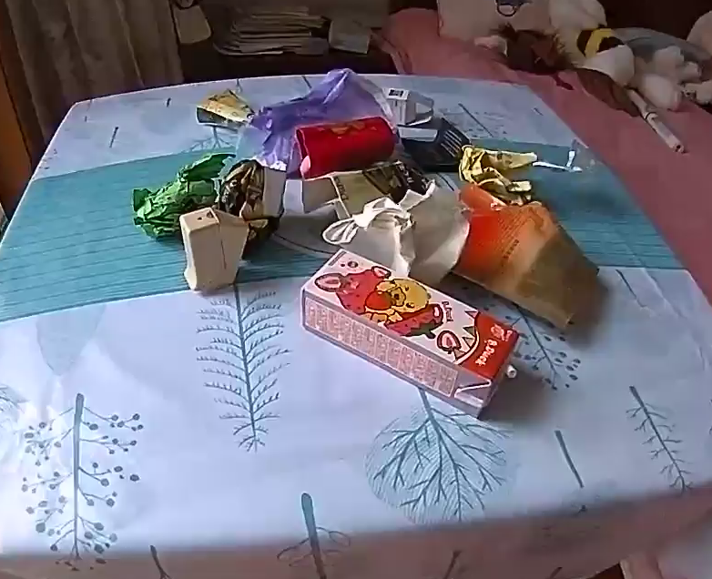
The segment joining the green wrapper seen at (x=173, y=200) and the orange pouch seen at (x=523, y=254) has a length of 27.9 cm.
Looking at the table seen at (x=173, y=473) and the point at (x=453, y=393), the one further back is the point at (x=453, y=393).
The camera is separated from the small beige carton seen at (x=213, y=252) by 39.5 cm.
From the lens, the purple bag seen at (x=319, y=104) is about 55.6 cm away.
The z-distance from the camera to the green wrapper seen at (x=173, y=200) is 43.2 cm.
The nearer to the camera, of the orange pouch seen at (x=523, y=254) and the red roll seen at (x=346, y=146), is the orange pouch.
The pink carton seen at (x=405, y=330) is at a depth of 34.3 cm.
The scene depth at the point at (x=127, y=233) is 47.0 cm.
